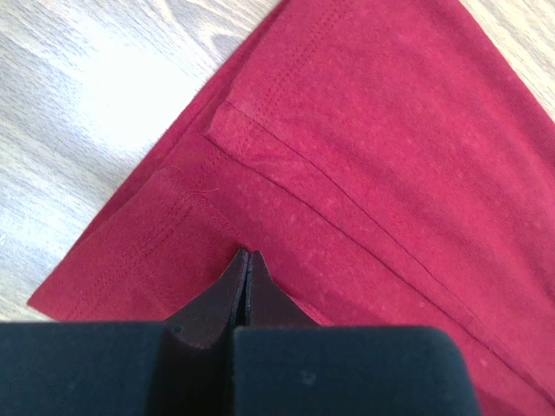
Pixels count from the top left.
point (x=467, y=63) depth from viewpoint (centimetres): 22.2
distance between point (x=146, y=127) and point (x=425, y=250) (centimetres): 17.4
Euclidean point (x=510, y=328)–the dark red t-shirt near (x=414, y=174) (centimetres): 13.3
